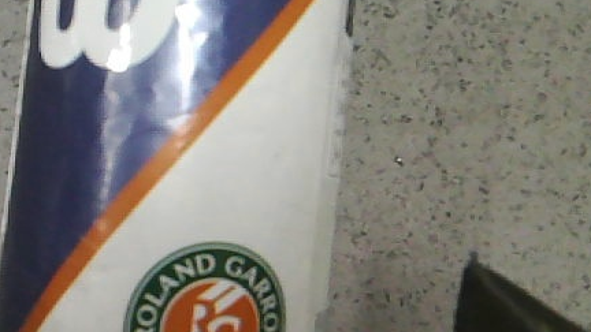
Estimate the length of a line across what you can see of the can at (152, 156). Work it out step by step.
Real size: about 6.0 cm
Opposite edges: (16, 140), (335, 179)
Size in pixels = sqrt((335 - 16)^2 + (179 - 140)^2) = 321 px
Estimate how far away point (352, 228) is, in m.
0.204
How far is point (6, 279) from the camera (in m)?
0.121
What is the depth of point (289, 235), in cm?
12.1
